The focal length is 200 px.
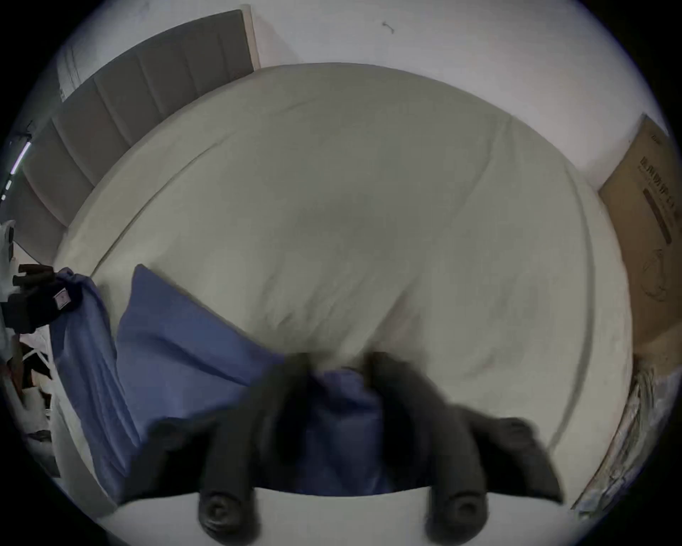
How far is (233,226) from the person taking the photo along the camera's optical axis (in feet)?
0.446

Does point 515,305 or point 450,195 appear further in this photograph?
point 450,195

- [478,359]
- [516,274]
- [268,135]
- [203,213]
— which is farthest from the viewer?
[268,135]

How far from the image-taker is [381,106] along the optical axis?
0.231 metres

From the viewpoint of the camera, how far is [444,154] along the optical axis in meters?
0.177

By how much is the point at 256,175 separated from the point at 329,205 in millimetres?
81

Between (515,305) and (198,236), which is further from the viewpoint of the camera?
(198,236)

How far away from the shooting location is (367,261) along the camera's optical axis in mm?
124

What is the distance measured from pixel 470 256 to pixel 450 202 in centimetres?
5.2

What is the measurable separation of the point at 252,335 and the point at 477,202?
0.205m

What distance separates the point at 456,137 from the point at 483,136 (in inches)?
3.16

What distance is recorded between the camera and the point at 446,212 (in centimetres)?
14.2

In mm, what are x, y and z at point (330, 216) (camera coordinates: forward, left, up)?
(138, 7, 40)

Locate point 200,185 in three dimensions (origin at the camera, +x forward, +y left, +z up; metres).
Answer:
(0.160, 0.142, 0.089)

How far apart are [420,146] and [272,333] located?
0.225m

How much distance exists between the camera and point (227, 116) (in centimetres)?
23.9

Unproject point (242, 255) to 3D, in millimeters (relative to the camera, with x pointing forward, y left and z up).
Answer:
(126, 66, 12)

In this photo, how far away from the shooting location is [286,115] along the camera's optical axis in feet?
0.710

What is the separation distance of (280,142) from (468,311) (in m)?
0.233

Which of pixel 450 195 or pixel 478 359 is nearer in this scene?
pixel 478 359

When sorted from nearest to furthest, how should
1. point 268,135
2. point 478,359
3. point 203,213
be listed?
point 478,359
point 203,213
point 268,135

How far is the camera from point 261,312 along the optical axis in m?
0.110

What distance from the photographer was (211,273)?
120mm
